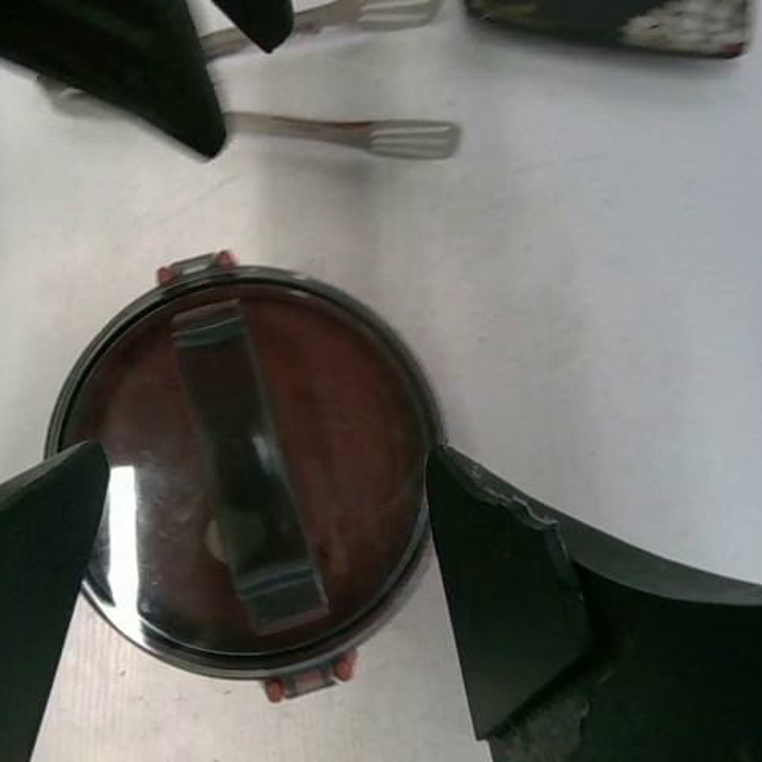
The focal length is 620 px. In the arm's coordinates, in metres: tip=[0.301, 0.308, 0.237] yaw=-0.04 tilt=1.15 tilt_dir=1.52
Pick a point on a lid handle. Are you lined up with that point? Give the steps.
Lid handle: at (264, 540)
Where the gripper would land if lowered vertically: (265, 477)
Gap right in the image ≈ 0.001 m
Gap up in the image ≈ -0.018 m
Image right, in the arm's axes = (cos(yaw), sin(yaw)) = (cos(-0.04), sin(-0.04)) = (0.999, -0.040)
Image up, in the arm's axes = (-sin(yaw), cos(yaw)) = (0.040, 0.999)
Move = gap right × image right + gap up × image up = 0.001 × (0.999, -0.040) + (-0.018) × (0.040, 0.999) = (0.000, -0.018) m
Goal = tip + move = (0.301, 0.308) + (0.000, -0.018) = (0.301, 0.290) m
Length of the move = √(0.000² + (-0.018)²) = 0.018 m
Lined up (within 0.02 m)? 0.018 < 0.02, so yes
